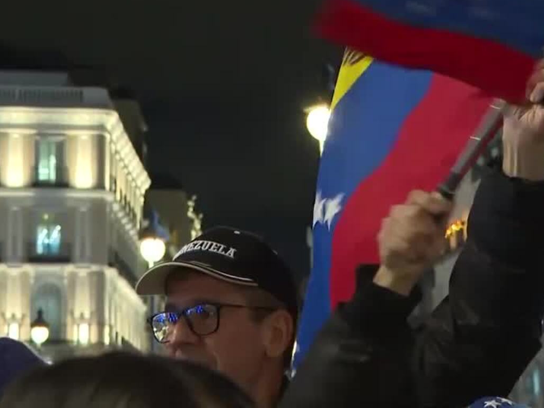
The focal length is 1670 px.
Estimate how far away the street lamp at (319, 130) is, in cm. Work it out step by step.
Endpoints: (316, 103), (319, 151)
True size ≈ 32.0 cm
Apparent size = √((319 - 316)² + (151 - 103)²) = 48 px
Depth = focal length × true size / apparent size = 1670 × 32.0 / 48 = 1113.3 cm
